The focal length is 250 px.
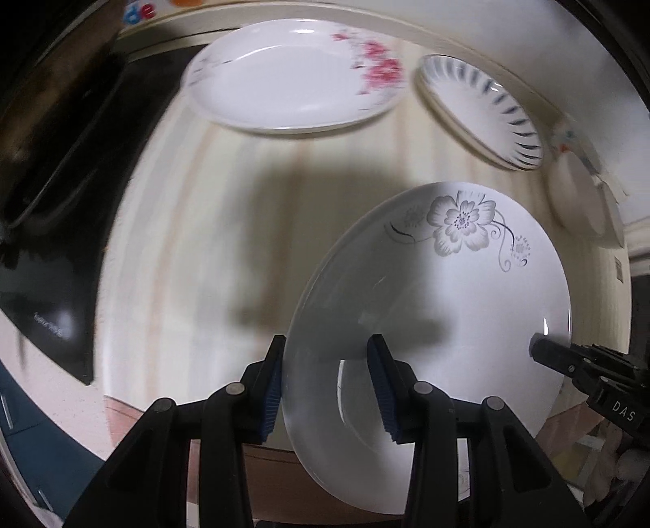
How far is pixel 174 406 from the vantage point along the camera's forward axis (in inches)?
2.47

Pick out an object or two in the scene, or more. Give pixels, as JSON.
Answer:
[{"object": "black glass cooktop", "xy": [61, 244]}]

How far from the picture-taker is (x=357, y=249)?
10.2cm

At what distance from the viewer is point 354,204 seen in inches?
7.63

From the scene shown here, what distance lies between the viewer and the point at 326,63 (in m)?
0.22

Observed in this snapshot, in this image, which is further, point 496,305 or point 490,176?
point 490,176

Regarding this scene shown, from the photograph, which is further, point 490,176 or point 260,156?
point 490,176

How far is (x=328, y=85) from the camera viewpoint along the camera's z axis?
0.21 m

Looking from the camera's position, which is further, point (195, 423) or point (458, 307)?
point (458, 307)

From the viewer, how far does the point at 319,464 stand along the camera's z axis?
0.09m

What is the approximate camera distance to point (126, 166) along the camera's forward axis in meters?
0.17

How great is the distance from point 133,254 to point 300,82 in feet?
0.79

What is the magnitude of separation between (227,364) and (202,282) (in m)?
0.06

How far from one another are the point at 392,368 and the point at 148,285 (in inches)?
7.34

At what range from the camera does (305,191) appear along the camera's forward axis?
19.1 centimetres

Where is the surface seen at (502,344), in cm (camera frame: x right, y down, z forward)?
(12.2, 4.7, 13.5)

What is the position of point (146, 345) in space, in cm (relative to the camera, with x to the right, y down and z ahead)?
(-14.4, 5.5, 15.5)

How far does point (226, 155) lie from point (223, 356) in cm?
16.9
